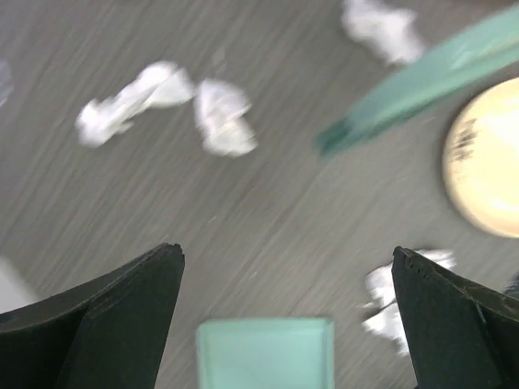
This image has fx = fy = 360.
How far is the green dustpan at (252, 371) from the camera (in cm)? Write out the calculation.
True size ≈ 15.0 cm
Opposite edges: (198, 371), (333, 371)
Apparent size = 333 - 198 = 135 px
Distance from the camera = focal length × true size / apparent size = 360 × 15.0 / 135 = 40.0 cm
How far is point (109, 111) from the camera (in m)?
0.350
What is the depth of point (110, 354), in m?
0.091
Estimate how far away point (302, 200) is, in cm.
37.0
